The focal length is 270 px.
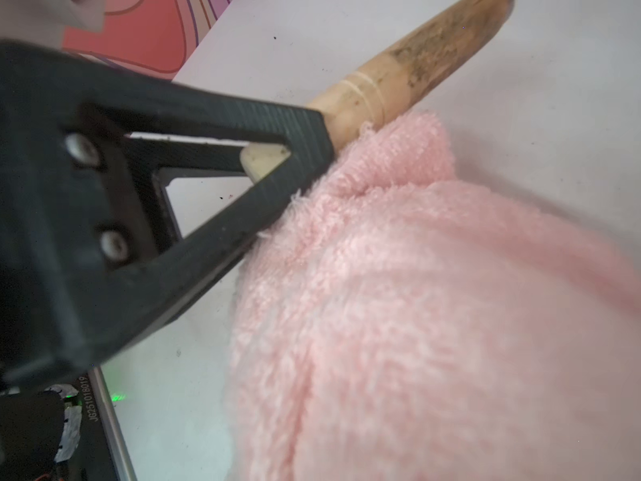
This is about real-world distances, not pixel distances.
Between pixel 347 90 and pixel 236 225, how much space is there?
5.9 centimetres

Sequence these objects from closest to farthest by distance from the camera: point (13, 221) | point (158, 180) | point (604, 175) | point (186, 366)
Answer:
1. point (13, 221)
2. point (158, 180)
3. point (604, 175)
4. point (186, 366)

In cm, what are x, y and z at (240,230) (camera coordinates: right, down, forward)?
(-2.0, -0.2, 7.0)

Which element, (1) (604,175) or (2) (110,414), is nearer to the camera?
(1) (604,175)

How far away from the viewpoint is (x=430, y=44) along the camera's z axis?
10.1 cm

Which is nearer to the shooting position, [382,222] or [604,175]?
[382,222]

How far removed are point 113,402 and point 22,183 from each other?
0.254m

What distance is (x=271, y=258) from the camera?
0.073 m

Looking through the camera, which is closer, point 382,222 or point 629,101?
point 382,222

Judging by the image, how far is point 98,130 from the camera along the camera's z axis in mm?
67

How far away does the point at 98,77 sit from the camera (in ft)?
0.207

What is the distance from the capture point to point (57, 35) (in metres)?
0.099

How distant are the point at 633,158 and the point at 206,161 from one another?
0.203m

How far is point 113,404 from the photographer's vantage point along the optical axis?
231 mm

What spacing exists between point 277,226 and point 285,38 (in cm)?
29.1

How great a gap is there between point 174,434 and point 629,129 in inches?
13.01

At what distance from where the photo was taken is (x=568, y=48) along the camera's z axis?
0.162 meters

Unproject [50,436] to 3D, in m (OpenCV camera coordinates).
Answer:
(-0.208, 0.141, 0.210)

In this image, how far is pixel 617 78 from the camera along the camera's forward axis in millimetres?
146

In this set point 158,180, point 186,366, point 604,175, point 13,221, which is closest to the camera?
point 13,221

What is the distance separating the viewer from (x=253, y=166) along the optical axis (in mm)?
83

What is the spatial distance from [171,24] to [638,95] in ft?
1.693

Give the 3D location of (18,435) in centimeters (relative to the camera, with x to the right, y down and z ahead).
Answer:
(-21.7, 13.1, 19.6)
